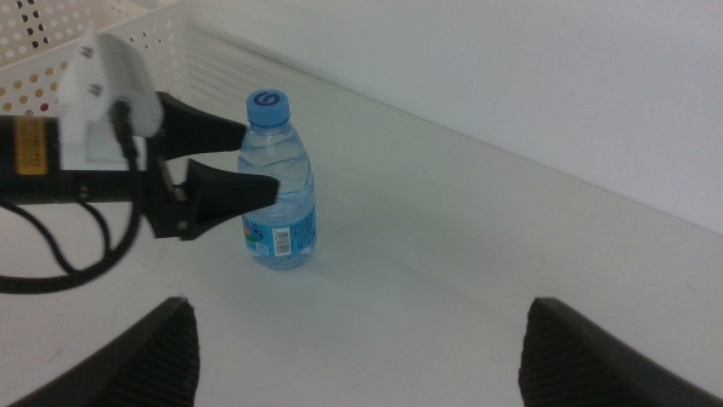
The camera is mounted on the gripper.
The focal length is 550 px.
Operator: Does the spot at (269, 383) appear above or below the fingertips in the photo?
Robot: below
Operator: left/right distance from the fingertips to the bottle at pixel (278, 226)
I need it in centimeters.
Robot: 5.3 cm to the left
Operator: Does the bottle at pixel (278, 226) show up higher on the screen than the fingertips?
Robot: yes
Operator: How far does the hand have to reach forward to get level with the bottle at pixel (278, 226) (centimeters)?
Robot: approx. 31.4 cm
